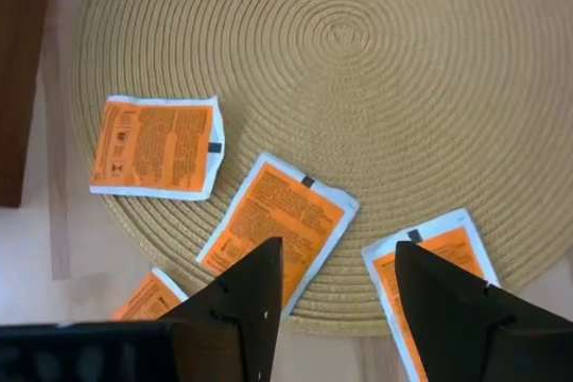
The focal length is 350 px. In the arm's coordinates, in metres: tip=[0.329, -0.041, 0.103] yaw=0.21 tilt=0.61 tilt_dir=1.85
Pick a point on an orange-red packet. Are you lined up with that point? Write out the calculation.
Orange-red packet: pixel (159, 153)
Where the gripper would land if it went straight down: (339, 268)
Gap right in the image ≈ -0.110 m
Gap up in the image ≈ 0.069 m
Image right, in the arm's axes = (cos(yaw), sin(yaw)) = (cos(0.21), sin(0.21)) = (0.978, 0.208)
Image up, in the arm's axes = (-sin(yaw), cos(yaw)) = (-0.208, 0.978)
Move = gap right · image right + gap up · image up = -0.110 · (0.978, 0.208) + 0.069 · (-0.208, 0.978) = (-0.122, 0.045) m
Goal = tip + move = (0.329, -0.041) + (-0.122, 0.045) = (0.207, 0.004) m
Length of the move = √((-0.122)² + 0.045²) = 0.130 m
Lined up (within 0.02 m)? 0.130 ≥ 0.02, so no
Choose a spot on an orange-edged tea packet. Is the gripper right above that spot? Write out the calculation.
Orange-edged tea packet: pixel (284, 206)
Where the gripper would land if it went straight down: (339, 268)
Gap right in the image ≈ -0.032 m
Gap up in the image ≈ 0.036 m
Image right, in the arm's axes = (cos(yaw), sin(yaw)) = (cos(0.21), sin(0.21)) = (0.978, 0.208)
Image up, in the arm's axes = (-sin(yaw), cos(yaw)) = (-0.208, 0.978)
Move = gap right · image right + gap up · image up = -0.032 · (0.978, 0.208) + 0.036 · (-0.208, 0.978) = (-0.039, 0.029) m
Goal = tip + move = (0.329, -0.041) + (-0.039, 0.029) = (0.290, -0.012) m
Length of the move = √((-0.039)² + 0.029²) = 0.049 m
Lined up (within 0.02 m)? 0.049 ≥ 0.02, so no
